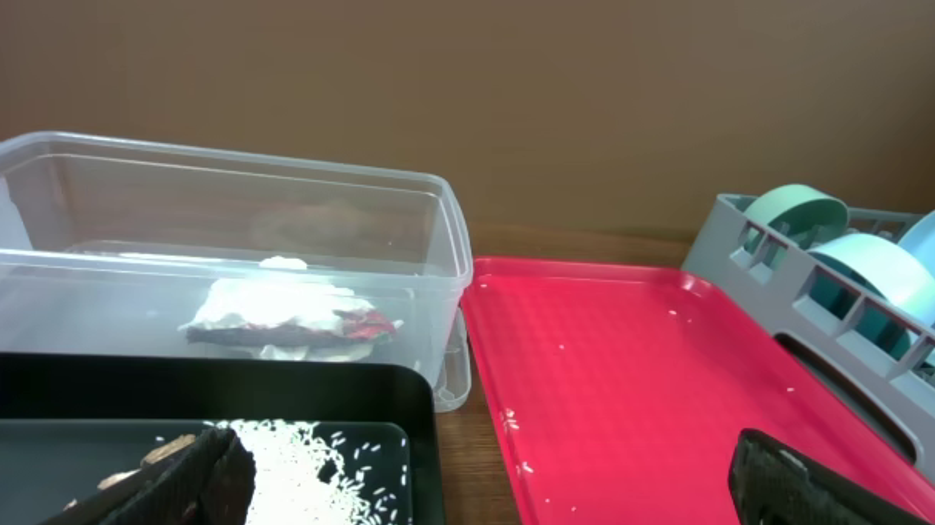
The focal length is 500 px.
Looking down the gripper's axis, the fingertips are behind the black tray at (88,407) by 145 mm.
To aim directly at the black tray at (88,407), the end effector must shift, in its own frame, down.
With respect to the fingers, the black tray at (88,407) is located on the left.
